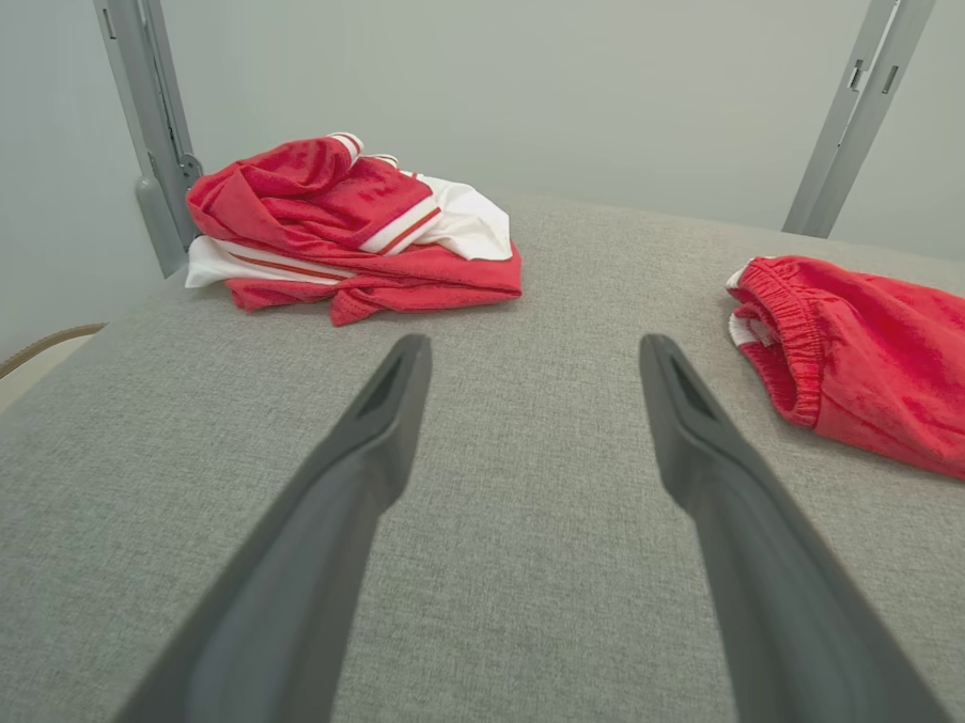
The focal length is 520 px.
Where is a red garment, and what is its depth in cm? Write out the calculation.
Position in the image: (316, 203)
Edges: (339, 135), (366, 316)
Apparent size = sqrt((366 - 339)^2 + (316 - 135)^2) = 183 px
Actual size ≈ 11.5 cm
Distance from the camera = focal length * actual size / apparent size = 520 * 11.5 / 183 = 32.7 cm
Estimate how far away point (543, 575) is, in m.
0.21
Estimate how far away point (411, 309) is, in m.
0.31
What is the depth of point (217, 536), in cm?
20.8
